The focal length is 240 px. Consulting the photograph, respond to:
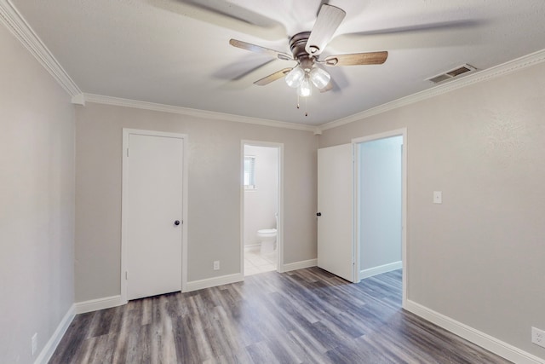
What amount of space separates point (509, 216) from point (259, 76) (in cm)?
245

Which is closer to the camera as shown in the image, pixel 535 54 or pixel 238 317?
pixel 535 54

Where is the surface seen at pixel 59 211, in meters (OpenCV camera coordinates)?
(-1.97, 0.28, 2.25)

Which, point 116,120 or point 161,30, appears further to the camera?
point 116,120

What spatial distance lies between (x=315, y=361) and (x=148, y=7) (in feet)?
8.94

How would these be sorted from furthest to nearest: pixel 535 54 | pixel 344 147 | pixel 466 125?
pixel 344 147 → pixel 466 125 → pixel 535 54

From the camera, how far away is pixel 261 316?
2.65 meters

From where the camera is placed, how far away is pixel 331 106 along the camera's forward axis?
3127mm

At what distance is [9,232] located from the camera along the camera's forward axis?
58.3 inches

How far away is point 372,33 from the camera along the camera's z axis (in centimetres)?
162

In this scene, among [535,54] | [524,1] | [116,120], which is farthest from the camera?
[116,120]

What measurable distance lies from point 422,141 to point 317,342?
7.58 feet

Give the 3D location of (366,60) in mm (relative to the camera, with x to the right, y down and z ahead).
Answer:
(596, -766, 1541)

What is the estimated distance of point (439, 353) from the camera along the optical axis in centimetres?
207

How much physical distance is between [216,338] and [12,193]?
6.28 ft

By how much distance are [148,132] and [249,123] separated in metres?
1.39

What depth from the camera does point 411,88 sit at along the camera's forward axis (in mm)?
2494

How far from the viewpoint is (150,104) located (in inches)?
118

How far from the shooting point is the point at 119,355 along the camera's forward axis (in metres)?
2.04

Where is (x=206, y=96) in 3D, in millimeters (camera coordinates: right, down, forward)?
(-748, -965, 2754)

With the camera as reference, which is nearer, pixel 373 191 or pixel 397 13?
pixel 397 13

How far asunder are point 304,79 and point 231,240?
2577mm

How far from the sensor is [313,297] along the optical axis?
310 centimetres
